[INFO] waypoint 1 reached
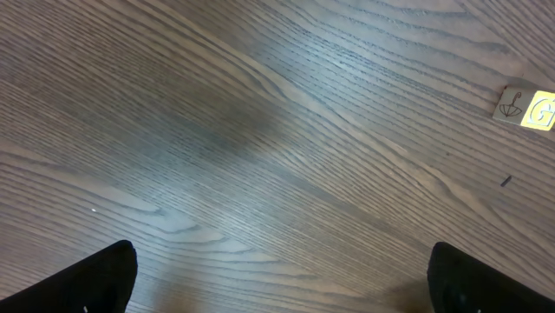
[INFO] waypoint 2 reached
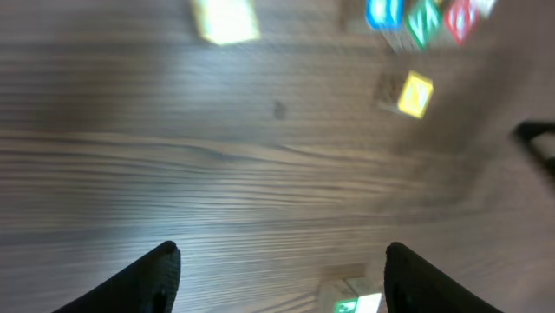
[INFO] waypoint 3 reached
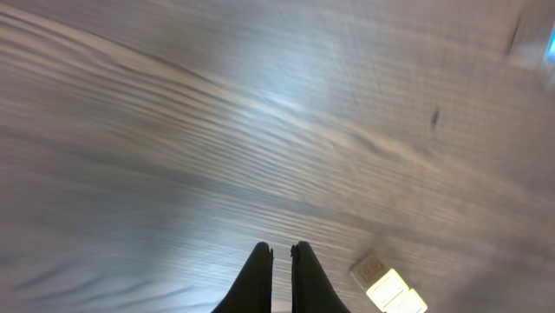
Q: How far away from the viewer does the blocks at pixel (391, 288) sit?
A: 23.1 centimeters
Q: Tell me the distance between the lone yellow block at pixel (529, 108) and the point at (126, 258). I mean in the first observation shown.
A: 30.0 centimeters
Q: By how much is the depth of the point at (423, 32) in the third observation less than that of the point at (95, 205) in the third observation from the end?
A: 3.9 centimeters
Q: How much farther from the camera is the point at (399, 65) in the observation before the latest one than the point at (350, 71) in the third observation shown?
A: 4.1 centimeters
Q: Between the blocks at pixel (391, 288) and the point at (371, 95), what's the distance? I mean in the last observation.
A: 15.9 centimeters
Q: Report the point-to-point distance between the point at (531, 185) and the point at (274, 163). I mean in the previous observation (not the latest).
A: 39.9 centimeters
